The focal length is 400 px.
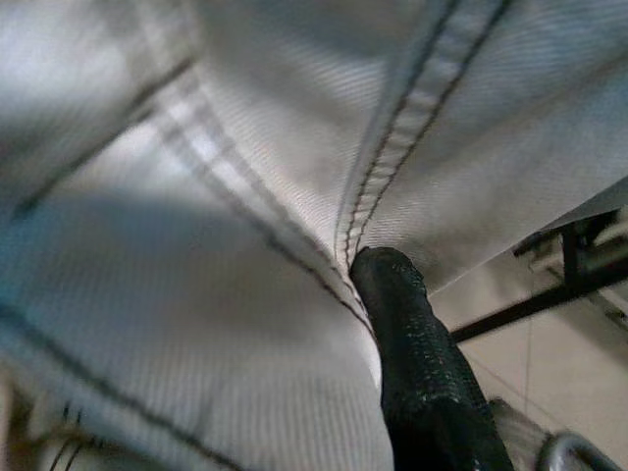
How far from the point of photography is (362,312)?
2.61 inches

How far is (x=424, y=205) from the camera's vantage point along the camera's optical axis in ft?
0.272

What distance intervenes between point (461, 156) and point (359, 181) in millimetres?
19

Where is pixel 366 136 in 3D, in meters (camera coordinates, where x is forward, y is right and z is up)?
(0.068, 0.010, 0.017)

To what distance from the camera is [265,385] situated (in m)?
0.061

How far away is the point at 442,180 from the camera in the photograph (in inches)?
3.05

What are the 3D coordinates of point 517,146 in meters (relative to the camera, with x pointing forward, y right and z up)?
(0.070, 0.038, 0.016)

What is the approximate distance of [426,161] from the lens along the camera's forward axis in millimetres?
74

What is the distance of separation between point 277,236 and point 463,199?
0.131 ft

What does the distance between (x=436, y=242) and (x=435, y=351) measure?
35 millimetres

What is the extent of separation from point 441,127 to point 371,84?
1.5 centimetres

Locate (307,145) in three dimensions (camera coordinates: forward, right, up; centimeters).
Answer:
(6.9, -0.1, 1.6)

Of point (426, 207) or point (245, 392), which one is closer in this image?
point (245, 392)

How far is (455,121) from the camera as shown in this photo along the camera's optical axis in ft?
0.215

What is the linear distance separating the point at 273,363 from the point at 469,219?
0.052 meters

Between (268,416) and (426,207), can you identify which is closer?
(268,416)

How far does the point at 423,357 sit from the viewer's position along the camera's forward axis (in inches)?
2.37

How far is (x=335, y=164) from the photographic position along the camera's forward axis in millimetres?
72

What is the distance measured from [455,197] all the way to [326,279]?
0.111 feet

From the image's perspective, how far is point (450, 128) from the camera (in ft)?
0.220
